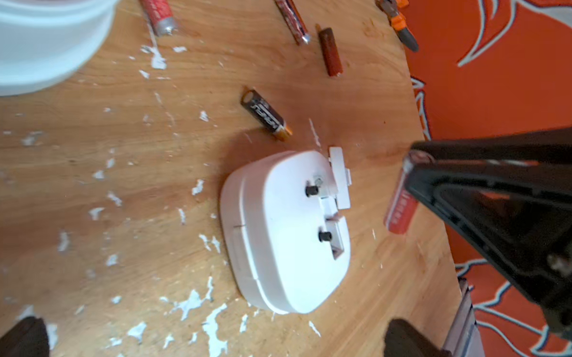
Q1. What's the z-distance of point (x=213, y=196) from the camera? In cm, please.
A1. 20.3 centimeters

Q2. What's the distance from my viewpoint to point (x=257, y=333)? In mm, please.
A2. 220 millimeters

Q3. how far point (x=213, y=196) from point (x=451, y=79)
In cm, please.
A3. 60.0 centimeters

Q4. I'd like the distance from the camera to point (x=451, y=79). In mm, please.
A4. 657 millimeters

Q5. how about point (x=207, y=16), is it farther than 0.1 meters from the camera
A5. Yes

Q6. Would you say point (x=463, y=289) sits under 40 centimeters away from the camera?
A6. No

